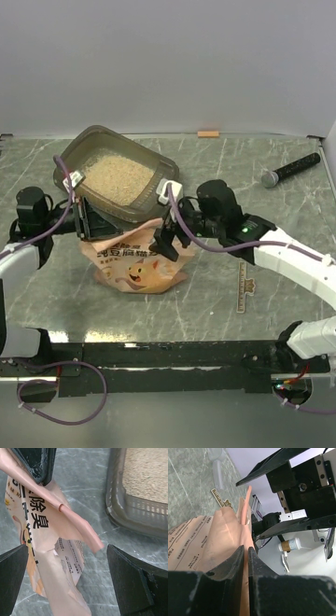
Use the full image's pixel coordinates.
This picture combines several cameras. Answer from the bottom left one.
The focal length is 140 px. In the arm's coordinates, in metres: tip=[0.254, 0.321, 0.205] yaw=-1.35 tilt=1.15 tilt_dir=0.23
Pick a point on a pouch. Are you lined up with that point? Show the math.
Pouch: pixel (44, 539)
Where the gripper would land if lowered straight down: (69, 556)
Offset right in the image ≈ -0.029 m
Offset up in the image ≈ 0.014 m
Image right, in the arm's axes = (cos(yaw), sin(yaw)) = (cos(-1.35), sin(-1.35)) = (0.219, -0.976)
Image up, in the arm's axes = (-sin(yaw), cos(yaw)) = (0.976, 0.219)
Move = offset right × image right + offset up × image up = -0.029 × (0.219, -0.976) + 0.014 × (0.976, 0.219) = (0.007, 0.031) m
Target = tip + move = (0.254, 0.321) + (0.007, 0.031) = (0.261, 0.352) m
Distance to move = √(0.007² + 0.031²) = 0.032 m
Lined up (within 0.02 m)? 0.032 ≥ 0.02, so no
